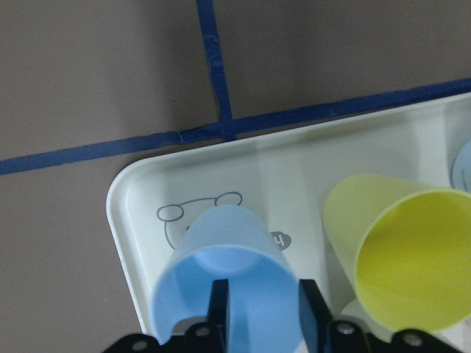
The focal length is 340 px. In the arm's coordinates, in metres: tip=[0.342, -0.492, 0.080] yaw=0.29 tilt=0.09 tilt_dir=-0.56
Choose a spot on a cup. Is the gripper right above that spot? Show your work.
Cup: pixel (228, 254)
Spot straight below the gripper: (249, 238)
Error right in the image ≈ -0.015 m
Error up in the image ≈ -0.008 m
Image right, in the arm's axes = (cos(yaw), sin(yaw)) = (cos(0.29), sin(0.29)) = (0.958, 0.286)
Image up, in the arm's axes = (-sin(yaw), cos(yaw)) = (-0.286, 0.958)
Move = error right · image right + error up · image up = -0.015 · (0.958, 0.286) + (-0.008) · (-0.286, 0.958) = (-0.012, -0.012) m
Goal = tip + move = (0.342, -0.492) + (-0.012, -0.012) = (0.330, -0.504) m
Length of the move = √((-0.012)² + (-0.012)²) = 0.017 m
Lined up (within 0.02 m)? 0.017 < 0.02, so yes
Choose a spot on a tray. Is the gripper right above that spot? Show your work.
Tray: pixel (125, 220)
Spot straight below the gripper: (249, 238)
Error right in the image ≈ -0.083 m
Error up in the image ≈ 0.018 m
Image right, in the arm's axes = (cos(yaw), sin(yaw)) = (cos(0.29), sin(0.29)) = (0.958, 0.286)
Image up, in the arm's axes = (-sin(yaw), cos(yaw)) = (-0.286, 0.958)
Move = error right · image right + error up · image up = -0.083 · (0.958, 0.286) + 0.018 · (-0.286, 0.958) = (-0.085, -0.006) m
Goal = tip + move = (0.342, -0.492) + (-0.085, -0.006) = (0.257, -0.498) m
Length of the move = √((-0.085)² + (-0.006)²) = 0.085 m
Lined up (within 0.02 m)? 0.085 ≥ 0.02, so no
